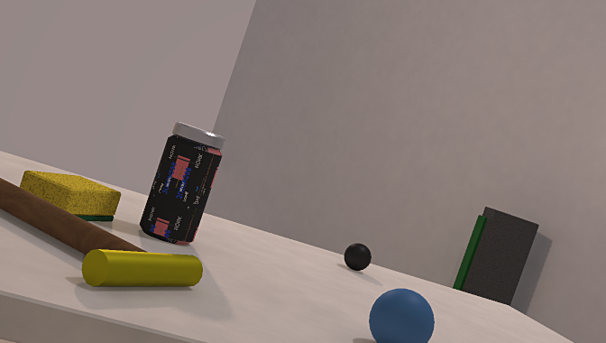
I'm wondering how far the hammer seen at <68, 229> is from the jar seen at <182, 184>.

~18.3 cm

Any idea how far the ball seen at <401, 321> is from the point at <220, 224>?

~48.8 cm

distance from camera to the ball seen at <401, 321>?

~59.2 cm

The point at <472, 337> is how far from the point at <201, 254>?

~33.0 cm

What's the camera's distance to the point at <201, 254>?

~76.1 cm

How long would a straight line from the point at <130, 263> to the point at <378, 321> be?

~21.6 cm

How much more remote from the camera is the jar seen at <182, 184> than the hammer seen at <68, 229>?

~16.7 cm

